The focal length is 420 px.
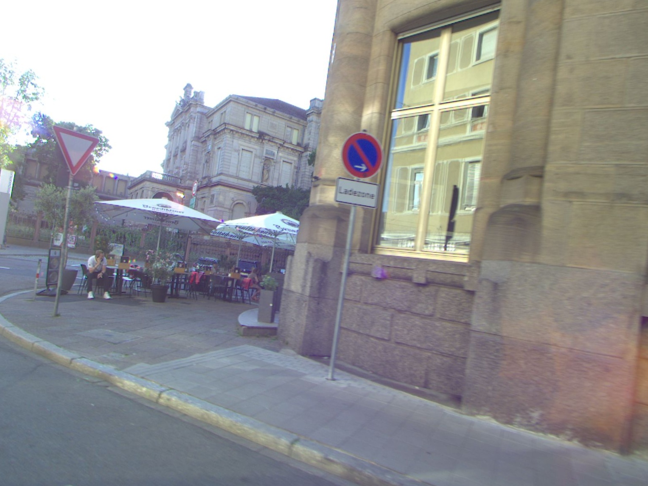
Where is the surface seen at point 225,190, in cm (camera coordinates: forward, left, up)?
(4052, 966, 490)

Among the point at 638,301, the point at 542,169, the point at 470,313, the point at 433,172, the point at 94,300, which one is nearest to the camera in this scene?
the point at 638,301

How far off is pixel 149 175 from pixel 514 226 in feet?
147

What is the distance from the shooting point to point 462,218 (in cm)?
1417

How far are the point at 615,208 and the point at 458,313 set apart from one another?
6.77ft

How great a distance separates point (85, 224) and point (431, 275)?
9906mm

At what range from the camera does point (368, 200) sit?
18.3ft

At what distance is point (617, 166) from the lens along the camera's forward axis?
4658 mm

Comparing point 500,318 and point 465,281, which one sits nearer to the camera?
point 500,318

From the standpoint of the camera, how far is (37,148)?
2381 inches

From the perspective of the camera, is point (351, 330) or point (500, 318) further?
point (351, 330)

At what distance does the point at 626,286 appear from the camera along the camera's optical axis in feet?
14.7

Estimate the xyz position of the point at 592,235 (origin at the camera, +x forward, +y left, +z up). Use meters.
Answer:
(4.66, -2.86, 0.07)

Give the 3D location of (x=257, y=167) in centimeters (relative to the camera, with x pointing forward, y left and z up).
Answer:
(4244, 680, 740)

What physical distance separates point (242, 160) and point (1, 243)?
2317 cm

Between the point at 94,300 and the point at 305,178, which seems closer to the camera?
the point at 94,300

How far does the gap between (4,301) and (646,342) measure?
35.5 feet

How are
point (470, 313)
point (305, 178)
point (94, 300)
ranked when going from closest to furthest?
point (470, 313) → point (94, 300) → point (305, 178)

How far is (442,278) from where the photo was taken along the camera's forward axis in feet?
18.8

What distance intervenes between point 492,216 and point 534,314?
140cm

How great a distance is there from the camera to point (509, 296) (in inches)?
193

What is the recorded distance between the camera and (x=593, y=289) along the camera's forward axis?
4585 millimetres

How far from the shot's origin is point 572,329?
4.63 metres
